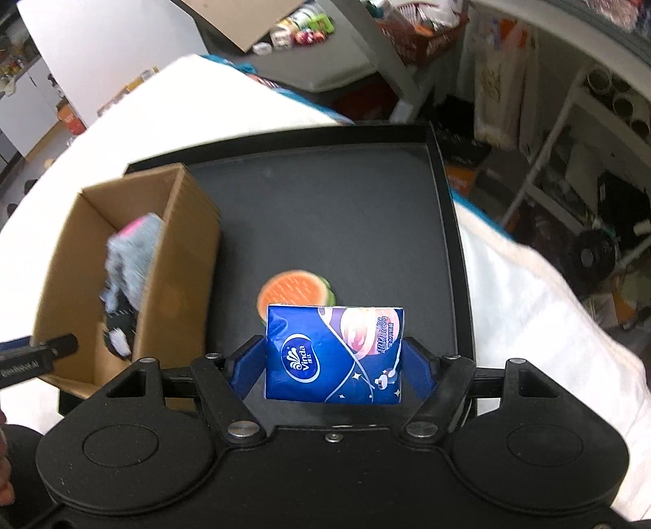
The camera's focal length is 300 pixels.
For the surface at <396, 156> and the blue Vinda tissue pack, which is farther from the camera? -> the surface at <396, 156>
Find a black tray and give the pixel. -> <326, 212>
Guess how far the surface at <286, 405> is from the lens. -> approx. 228 mm
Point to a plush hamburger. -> not in view
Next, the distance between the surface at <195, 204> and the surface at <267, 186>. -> approx. 105 mm
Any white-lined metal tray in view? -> no
